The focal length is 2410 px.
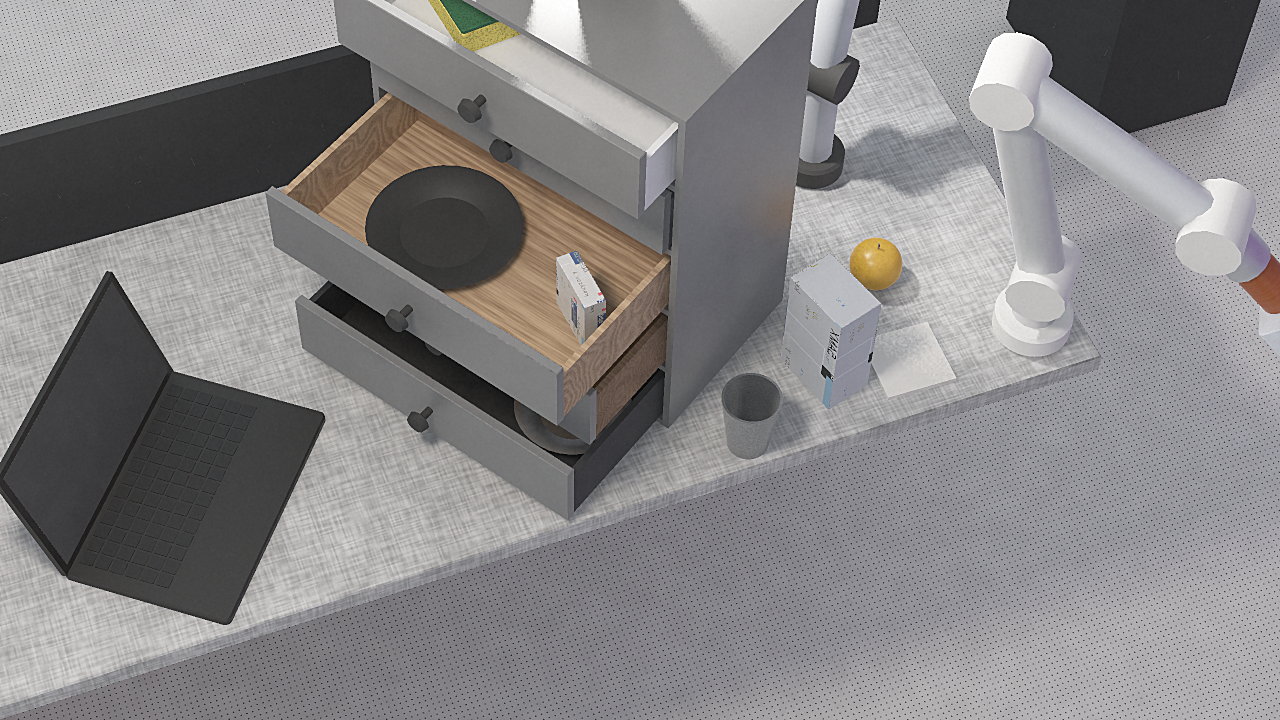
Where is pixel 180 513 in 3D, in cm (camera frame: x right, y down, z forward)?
(-53.6, 17.9, 281.7)

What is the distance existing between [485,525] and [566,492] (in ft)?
0.390

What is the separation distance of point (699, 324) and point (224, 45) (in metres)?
1.941

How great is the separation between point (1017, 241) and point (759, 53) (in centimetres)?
49.7

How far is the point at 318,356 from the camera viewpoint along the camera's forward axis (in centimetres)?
294.8

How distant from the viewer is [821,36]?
116.02 inches

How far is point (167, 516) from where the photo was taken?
2.815m

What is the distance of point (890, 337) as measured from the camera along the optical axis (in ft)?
9.830

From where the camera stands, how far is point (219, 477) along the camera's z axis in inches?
112.09

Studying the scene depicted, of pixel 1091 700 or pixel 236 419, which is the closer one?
pixel 236 419

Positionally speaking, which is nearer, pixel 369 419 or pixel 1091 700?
pixel 369 419

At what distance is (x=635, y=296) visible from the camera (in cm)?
264.2

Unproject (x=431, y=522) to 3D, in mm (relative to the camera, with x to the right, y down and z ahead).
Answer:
(-245, 191, 2833)

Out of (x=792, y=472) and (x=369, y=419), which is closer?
(x=369, y=419)

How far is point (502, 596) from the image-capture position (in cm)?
381.6

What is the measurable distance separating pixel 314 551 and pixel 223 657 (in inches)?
39.43

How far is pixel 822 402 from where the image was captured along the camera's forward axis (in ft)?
9.649
